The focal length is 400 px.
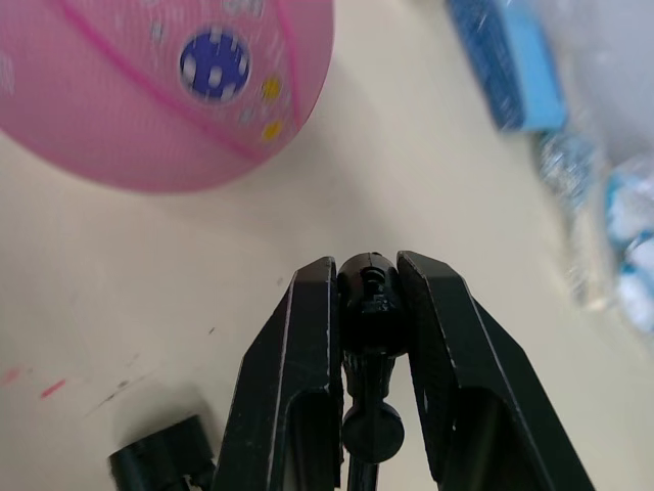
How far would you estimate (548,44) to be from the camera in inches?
18.82

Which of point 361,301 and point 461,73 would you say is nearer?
point 361,301

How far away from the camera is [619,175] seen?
0.50 m

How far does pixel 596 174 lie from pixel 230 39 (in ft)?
1.62

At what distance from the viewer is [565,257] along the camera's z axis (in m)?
0.44

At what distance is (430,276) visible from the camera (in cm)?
8.2

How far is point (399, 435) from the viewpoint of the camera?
0.09 m

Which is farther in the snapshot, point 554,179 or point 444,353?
point 554,179

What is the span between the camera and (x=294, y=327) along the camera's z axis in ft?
0.23

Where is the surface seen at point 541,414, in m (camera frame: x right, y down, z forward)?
(0.032, 0.026, 0.059)

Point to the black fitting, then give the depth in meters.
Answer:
[370,291], 0.085 meters

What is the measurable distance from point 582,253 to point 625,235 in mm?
81

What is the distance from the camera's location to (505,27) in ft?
1.43

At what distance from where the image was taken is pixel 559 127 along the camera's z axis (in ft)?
1.51

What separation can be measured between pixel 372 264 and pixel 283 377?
0.04 metres

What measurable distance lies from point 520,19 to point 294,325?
514 millimetres

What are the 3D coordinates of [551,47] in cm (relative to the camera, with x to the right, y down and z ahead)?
(27.5, -23.9, 48.4)

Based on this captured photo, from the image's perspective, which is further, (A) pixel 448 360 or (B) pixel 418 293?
(B) pixel 418 293
